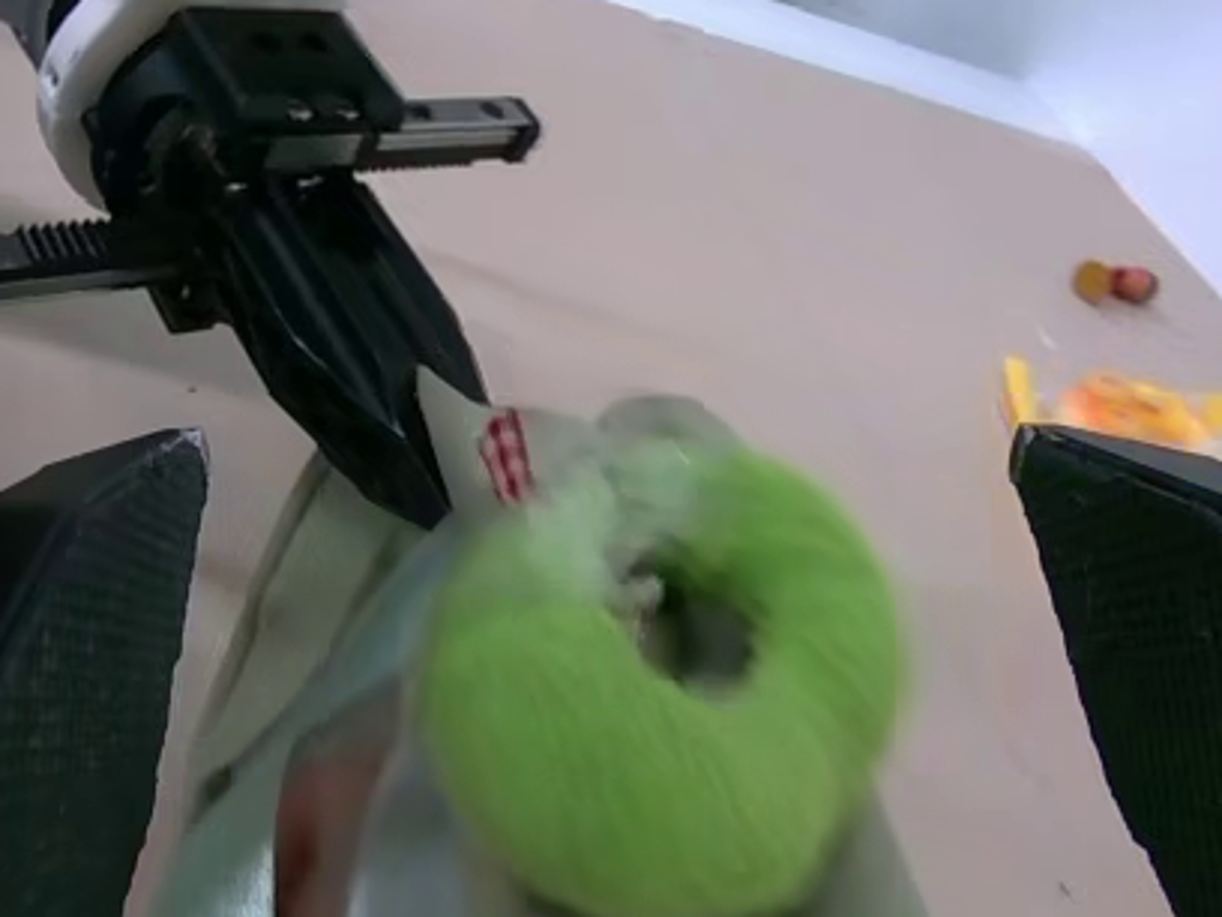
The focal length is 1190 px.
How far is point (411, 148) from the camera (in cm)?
23.9
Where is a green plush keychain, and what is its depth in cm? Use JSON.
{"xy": [654, 807], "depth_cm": 13.7}
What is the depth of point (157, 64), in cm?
21.8
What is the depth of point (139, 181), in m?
0.227
